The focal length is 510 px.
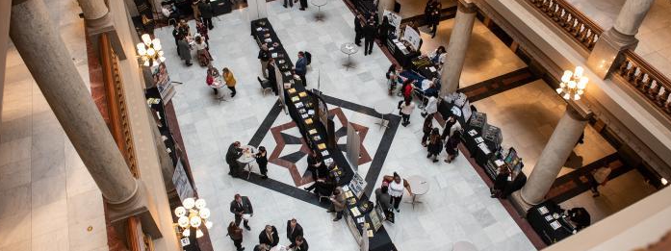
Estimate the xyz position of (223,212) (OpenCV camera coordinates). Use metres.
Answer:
(-2.44, 1.89, 11.12)

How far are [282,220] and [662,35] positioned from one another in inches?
344

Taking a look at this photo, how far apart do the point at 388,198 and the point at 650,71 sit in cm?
524

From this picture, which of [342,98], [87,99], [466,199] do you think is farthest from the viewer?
[342,98]

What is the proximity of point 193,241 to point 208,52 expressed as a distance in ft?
22.0

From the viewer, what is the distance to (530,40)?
9880 mm

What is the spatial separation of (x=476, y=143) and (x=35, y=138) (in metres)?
8.93

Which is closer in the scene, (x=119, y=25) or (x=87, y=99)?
(x=87, y=99)

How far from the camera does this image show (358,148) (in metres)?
11.5

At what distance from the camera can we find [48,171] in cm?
653

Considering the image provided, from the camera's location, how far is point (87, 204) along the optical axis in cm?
622

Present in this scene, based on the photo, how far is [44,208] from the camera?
20.1ft

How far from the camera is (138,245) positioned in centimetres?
554

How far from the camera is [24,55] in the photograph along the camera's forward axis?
397cm

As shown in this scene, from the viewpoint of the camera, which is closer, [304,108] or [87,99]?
[87,99]

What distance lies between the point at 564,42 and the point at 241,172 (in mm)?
7248

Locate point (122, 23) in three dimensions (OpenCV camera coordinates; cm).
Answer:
(-416, -200, 996)

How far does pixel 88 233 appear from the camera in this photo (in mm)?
5936

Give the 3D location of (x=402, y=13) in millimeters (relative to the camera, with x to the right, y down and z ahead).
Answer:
(2246, -3724, 17010)

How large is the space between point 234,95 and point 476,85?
670 centimetres

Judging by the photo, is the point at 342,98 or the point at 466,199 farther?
the point at 342,98

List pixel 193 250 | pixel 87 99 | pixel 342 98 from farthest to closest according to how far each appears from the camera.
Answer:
pixel 342 98 → pixel 193 250 → pixel 87 99

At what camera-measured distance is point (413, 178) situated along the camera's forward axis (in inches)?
441
